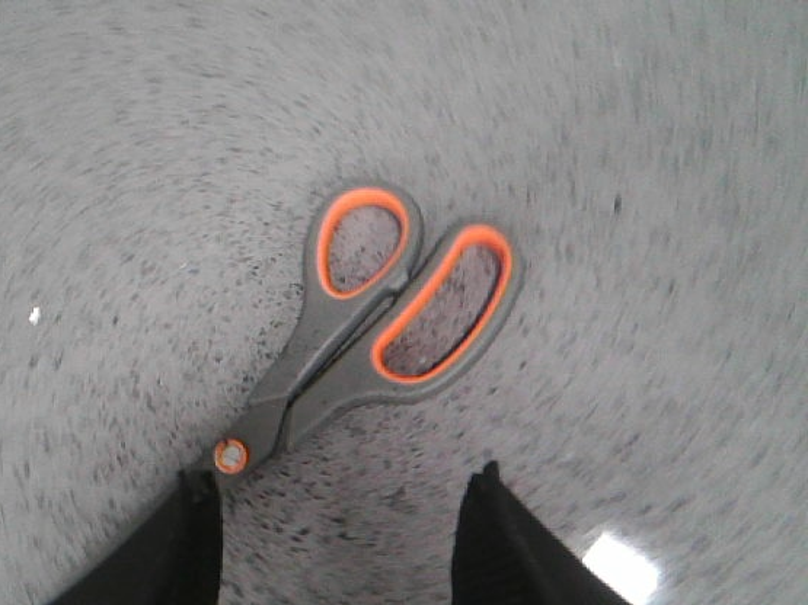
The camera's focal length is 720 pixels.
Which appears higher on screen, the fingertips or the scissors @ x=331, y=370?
In the 2D image, the scissors @ x=331, y=370 appears higher than the fingertips.

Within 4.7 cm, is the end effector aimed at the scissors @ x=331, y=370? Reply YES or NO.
YES

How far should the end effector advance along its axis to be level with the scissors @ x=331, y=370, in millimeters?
121 mm in the pointing direction.

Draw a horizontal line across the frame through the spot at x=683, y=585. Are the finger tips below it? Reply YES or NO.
NO.

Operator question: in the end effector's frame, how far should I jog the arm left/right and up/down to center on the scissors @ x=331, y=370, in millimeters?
It's 2 mm left and 28 mm down.

